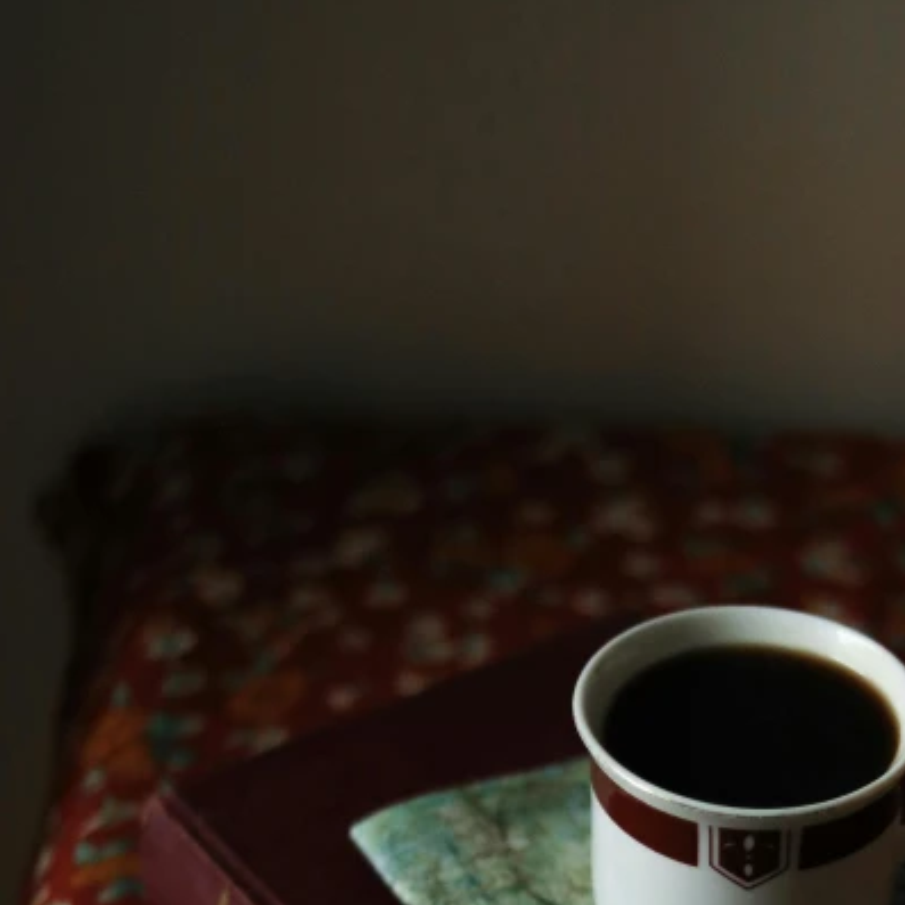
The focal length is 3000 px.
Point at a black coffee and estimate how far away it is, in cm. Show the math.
Pixel: (751, 728)
Edges: (607, 721), (897, 735)
Size in pixels = √((897 − 607)² + (735 − 721)²) = 290 px
True size ≈ 6.8 cm
Distance = focal length × true size / size in pixels = 3000 × 6.8 / 290 = 70.3 cm
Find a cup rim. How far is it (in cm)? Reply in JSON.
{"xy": [728, 810], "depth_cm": 66.3}
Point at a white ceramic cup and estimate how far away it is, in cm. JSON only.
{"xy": [753, 858], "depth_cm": 67.2}
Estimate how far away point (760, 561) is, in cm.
93.1
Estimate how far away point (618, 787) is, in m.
0.683
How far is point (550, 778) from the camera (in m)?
0.776
